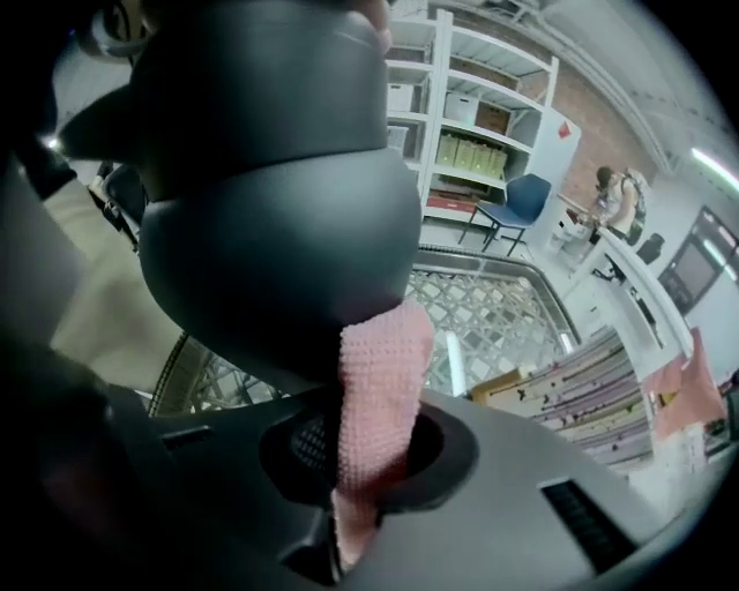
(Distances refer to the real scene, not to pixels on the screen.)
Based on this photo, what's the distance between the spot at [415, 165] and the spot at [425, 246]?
56.3 inches.
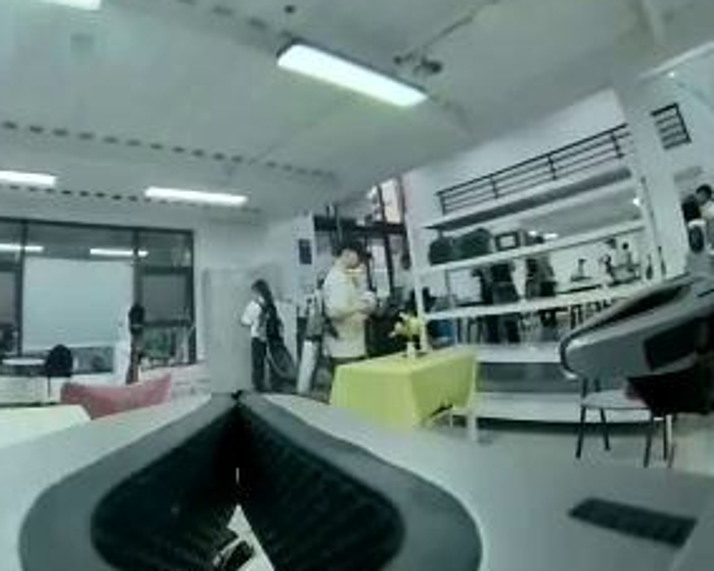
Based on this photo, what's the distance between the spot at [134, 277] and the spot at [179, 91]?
123.0 inches.
